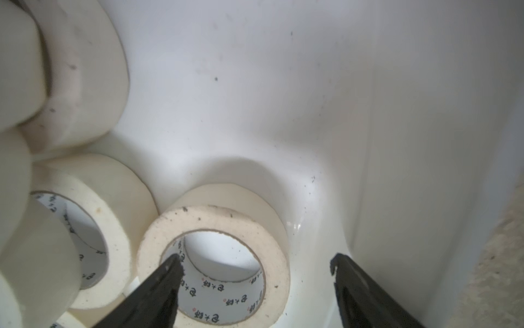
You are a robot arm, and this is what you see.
> Going by the picture, should the tape roll near (86, 187) be shifted right or left to make it less off-centre?
right
> Which border of the image, left or right, is farther from the tape roll near (86, 187)?
right
